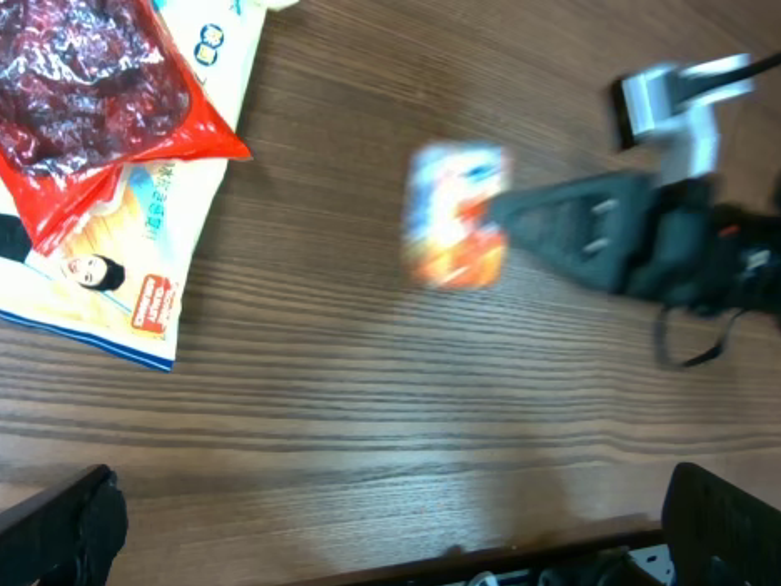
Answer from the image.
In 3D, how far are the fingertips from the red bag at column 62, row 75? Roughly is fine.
roughly 22 centimeters

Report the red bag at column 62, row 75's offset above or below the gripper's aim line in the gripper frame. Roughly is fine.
6 centimeters up

